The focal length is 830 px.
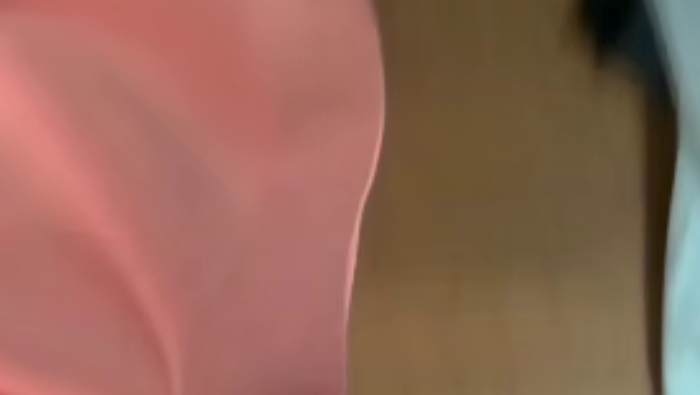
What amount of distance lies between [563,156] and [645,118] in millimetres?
40

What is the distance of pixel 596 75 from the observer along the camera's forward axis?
40.3 centimetres

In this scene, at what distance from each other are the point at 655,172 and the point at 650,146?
0.012 metres

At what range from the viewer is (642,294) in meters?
0.398

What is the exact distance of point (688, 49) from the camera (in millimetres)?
359

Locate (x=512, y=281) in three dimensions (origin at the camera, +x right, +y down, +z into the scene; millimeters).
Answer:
(77, 40, 407)

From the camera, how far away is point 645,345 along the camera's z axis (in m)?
0.397

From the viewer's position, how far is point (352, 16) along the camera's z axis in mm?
418

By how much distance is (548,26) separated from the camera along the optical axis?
40.7cm

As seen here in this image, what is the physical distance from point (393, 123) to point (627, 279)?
132 millimetres

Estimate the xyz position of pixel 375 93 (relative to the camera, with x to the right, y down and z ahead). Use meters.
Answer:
(0.011, -0.052, 0.413)

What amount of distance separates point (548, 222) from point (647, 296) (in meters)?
0.055

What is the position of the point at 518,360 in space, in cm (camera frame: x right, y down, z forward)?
(7.9, 7.8, 40.5)

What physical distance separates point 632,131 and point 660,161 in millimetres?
19

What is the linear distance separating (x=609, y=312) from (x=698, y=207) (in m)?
0.063

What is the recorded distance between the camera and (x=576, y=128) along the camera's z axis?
0.404m

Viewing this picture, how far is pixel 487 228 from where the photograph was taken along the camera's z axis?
40.9 cm

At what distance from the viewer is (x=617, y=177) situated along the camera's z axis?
1.314ft
